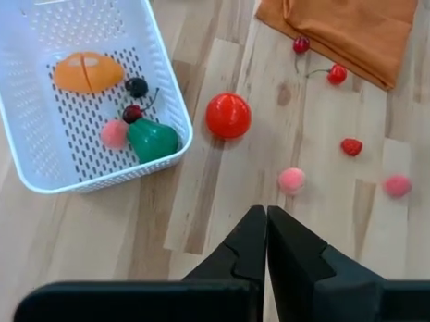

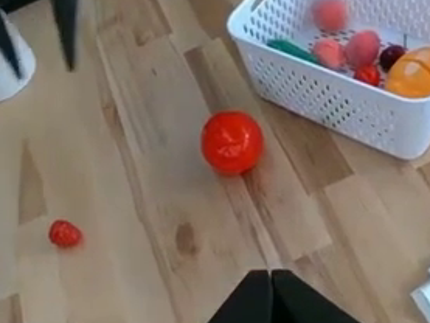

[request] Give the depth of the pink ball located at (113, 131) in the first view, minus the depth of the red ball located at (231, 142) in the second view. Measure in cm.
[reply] -10.2 cm.
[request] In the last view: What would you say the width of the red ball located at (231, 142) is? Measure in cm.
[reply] 5.3 cm.
